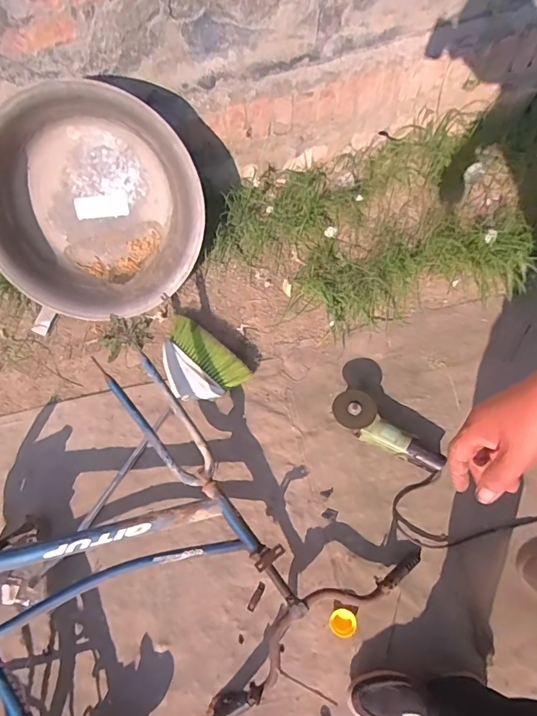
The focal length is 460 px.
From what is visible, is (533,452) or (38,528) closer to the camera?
(533,452)

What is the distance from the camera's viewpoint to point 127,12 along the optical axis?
1.12 meters

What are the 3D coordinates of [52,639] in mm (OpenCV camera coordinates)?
(-491, 640, 955)

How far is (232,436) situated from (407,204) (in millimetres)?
900

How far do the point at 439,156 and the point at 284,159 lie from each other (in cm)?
46.7

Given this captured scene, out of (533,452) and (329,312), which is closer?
(533,452)

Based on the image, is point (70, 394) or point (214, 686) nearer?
point (214, 686)

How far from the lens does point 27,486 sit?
1.13 meters

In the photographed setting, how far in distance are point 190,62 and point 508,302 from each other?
1009 mm

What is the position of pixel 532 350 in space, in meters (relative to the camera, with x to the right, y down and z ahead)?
(0.642, -0.009, 1.199)

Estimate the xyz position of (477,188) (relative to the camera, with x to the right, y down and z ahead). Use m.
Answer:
(0.613, -0.492, 1.492)

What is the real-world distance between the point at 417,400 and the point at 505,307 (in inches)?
13.10

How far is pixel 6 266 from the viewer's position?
1.23 metres

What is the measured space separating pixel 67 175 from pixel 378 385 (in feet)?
3.38

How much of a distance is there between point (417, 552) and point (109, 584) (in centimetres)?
71.0

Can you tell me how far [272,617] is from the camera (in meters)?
0.98

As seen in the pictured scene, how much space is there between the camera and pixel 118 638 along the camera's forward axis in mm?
970

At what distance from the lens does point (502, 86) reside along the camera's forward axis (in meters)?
1.48

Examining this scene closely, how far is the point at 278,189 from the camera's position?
1.44m

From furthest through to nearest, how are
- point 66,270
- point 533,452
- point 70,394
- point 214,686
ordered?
1. point 66,270
2. point 70,394
3. point 214,686
4. point 533,452

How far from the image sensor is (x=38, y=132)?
4.028 ft

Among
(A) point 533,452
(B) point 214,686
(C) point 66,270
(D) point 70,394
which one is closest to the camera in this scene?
(A) point 533,452

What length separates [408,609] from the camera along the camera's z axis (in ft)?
3.20
